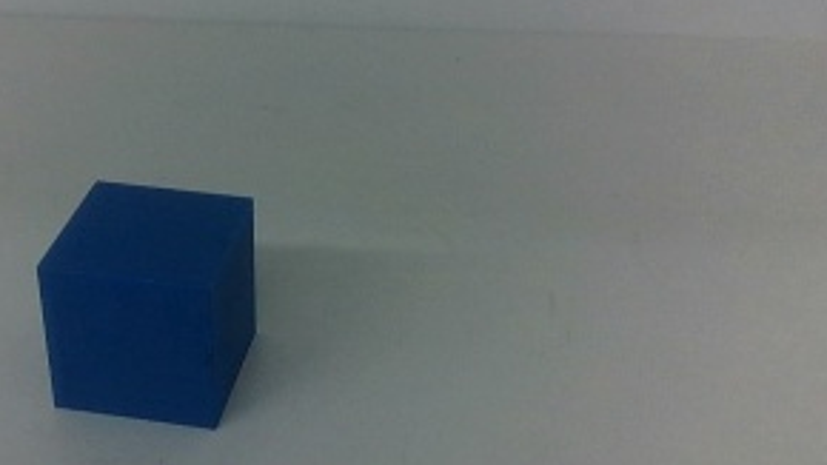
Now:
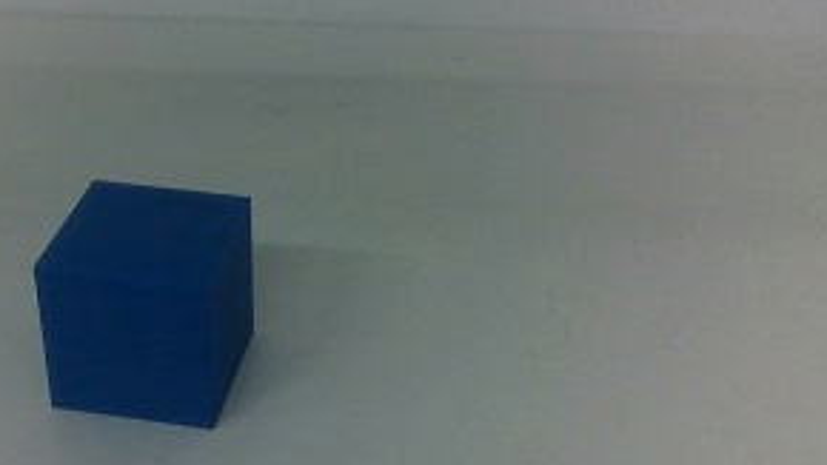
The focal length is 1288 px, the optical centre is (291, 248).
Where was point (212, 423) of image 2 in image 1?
[215, 424]
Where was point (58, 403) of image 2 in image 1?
[61, 404]
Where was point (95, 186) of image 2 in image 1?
[98, 187]
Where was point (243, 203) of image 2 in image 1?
[246, 204]
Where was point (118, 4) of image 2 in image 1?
[119, 5]
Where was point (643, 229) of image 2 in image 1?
[644, 231]
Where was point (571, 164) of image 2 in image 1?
[573, 165]
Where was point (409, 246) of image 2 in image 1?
[411, 248]
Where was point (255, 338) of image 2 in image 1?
[257, 339]
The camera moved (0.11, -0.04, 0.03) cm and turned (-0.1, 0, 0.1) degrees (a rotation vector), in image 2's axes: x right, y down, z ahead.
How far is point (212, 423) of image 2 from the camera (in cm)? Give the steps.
Match in image 1: (215, 424)
Lens distortion: small
With the camera's turn undone = (215, 424) rotated by (0.1, 0, -0.1) degrees = (215, 422)
Parallax in x = 215 − 212 = 3 px, too small to triangulate
Depth ≈ 38.5 cm
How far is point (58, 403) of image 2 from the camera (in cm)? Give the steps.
Match in image 1: (61, 404)
Lens distortion: small
With the camera's turn undone = (61, 404) rotated by (0.1, 0, -0.1) degrees = (61, 402)
Parallax in x = 61 − 58 = 3 px, too small to triangulate
Depth ≈ 39.3 cm
